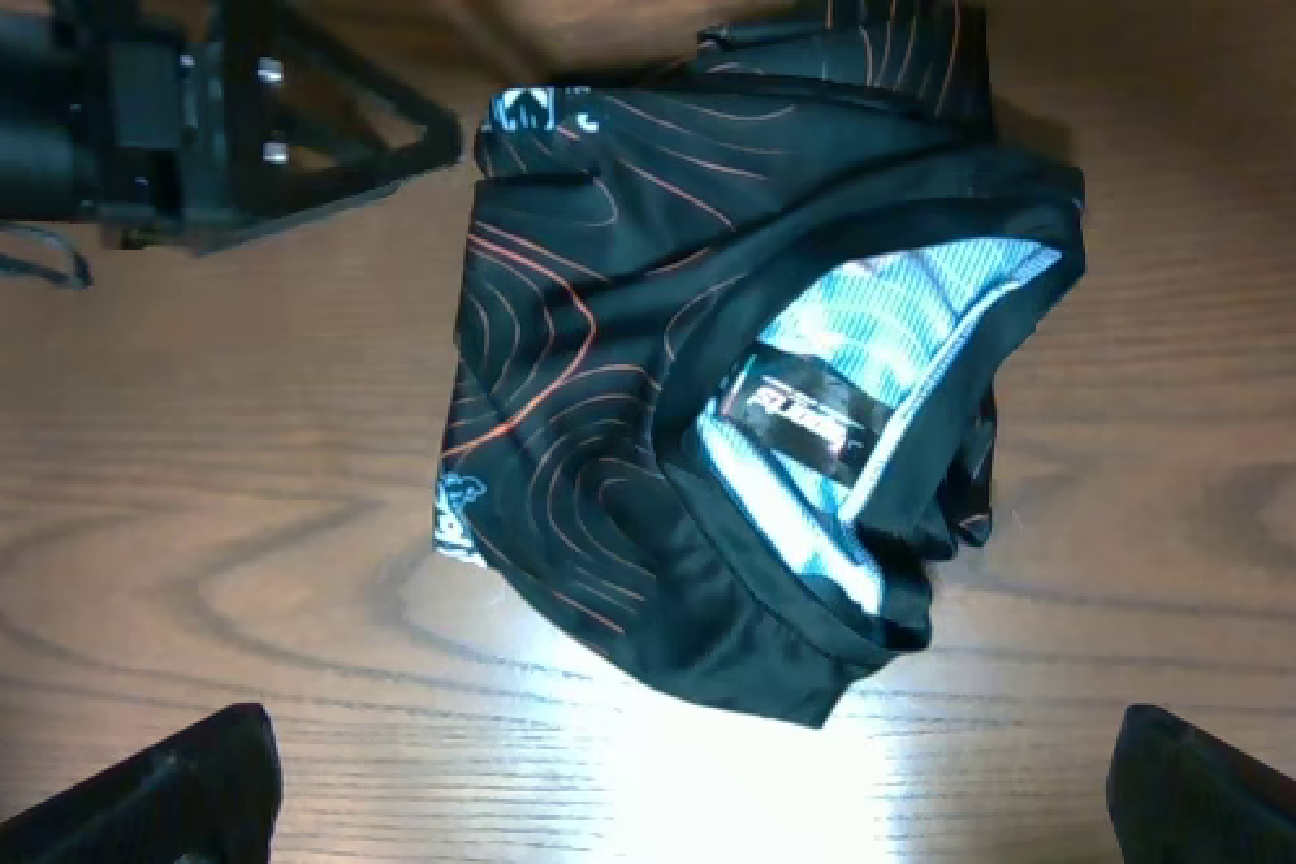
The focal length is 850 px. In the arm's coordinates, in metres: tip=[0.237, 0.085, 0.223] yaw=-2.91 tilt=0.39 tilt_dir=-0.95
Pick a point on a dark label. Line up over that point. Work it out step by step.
Dark label: pixel (792, 402)
Going straight down, the gripper lands at: (781, 526)
Error right in the picture ≈ 0.003 m
Error up in the picture ≈ 0.042 m
Picture right, in the arm's axes = (cos(yaw), sin(yaw)) = (cos(-2.91), sin(-2.91)) = (-0.973, -0.230)
Picture up, in the arm's axes = (-sin(yaw), cos(yaw)) = (0.230, -0.973)
Move = error right × picture right + error up × picture up = 0.003 × (-0.973, -0.230) + 0.042 × (0.230, -0.973) = (0.007, -0.042) m
Target = tip + move = (0.237, 0.085) + (0.007, -0.042) = (0.244, 0.043) m
Distance to move = √(0.007² + (-0.042)²) = 0.043 m
Lined up already (within 0.02 m)? 0.043 ≥ 0.02, so no
